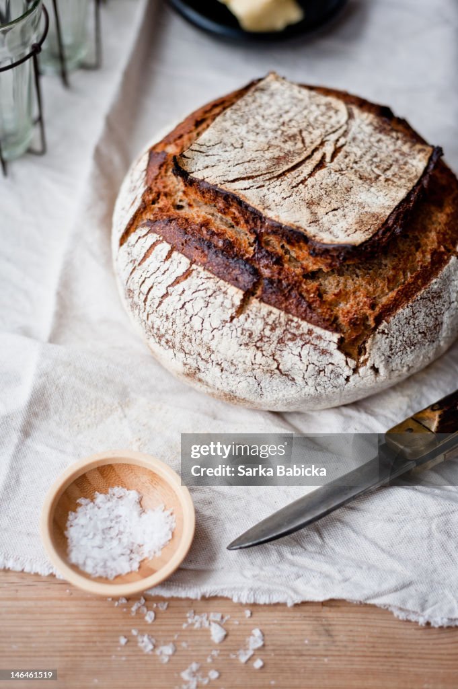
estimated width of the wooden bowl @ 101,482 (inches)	3.1
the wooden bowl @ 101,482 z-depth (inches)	21.1
